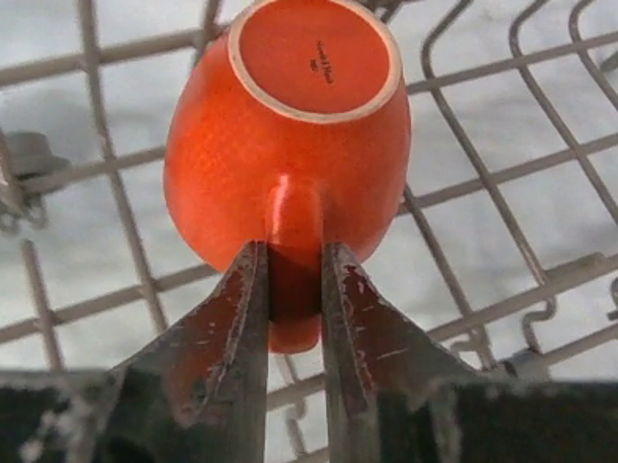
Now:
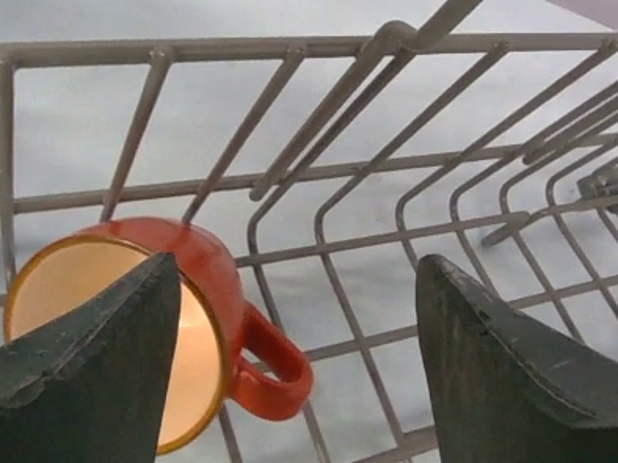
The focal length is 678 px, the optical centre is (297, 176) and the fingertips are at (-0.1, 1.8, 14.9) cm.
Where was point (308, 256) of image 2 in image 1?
[417, 93]
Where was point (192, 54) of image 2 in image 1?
out of view
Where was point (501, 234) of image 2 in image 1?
out of view
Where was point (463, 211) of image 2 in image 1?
[584, 29]
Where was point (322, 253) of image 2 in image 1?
[432, 88]
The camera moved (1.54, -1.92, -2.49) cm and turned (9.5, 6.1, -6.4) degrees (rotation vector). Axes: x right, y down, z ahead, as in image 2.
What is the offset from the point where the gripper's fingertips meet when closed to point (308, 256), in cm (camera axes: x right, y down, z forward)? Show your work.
Same point in image 1: (417, 93)
Lens distortion: small
Without the rotation = (417, 93) rotated by (-9.5, -6.1, 6.4) degrees = (345, 216)
Shift in y = 216 - 256 = -40 px
Pixels from centre = 216 - 176 = 40 px
Depth = (focal length · move down - pixels from centre · move ahead) / shift = (678 · (-1.92) - 40 · (-2.49)) / (-40) = (-1301.76 - (-99.6)) / (-40) = -1202.16 / (-40) = 30.1 cm
Right of the camera = (x - centre x) · depth / focal length = (308 - 297) · 30.1 / 678 = 0.5 cm
Down from the camera = (y - centre y) · depth / focal length = (256 - 176) · 30.1 / 678 = 3.6 cm
From the fingertips = (right, down, depth) - fingertips = (0.5, 3.6, 30.1) - (-0.1, 1.8, 14.9) = (0.6, 1.8, 15.2) cm
Would closing now pinch that exact spot? no
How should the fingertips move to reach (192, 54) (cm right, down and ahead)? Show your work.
Same point in image 1: out of view, so can't triangulate
Estimated depth ≈ 14.8 cm
Right of the camera = (x - centre x) · depth / focal length = (192 - 297) · 14.8 / 678 = -2.3 cm
Down from the camera = (y - centre y) · depth / focal length = (54 - 176) · 14.8 / 678 = -2.7 cm
From the fingertips = (right, down, depth) - fingertips = (-2.3, -2.7, 14.8) - (-0.1, 1.8, 14.9) = (-2.2, -4.5, -0.1) cm
Would closing now pinch that exact spot? no
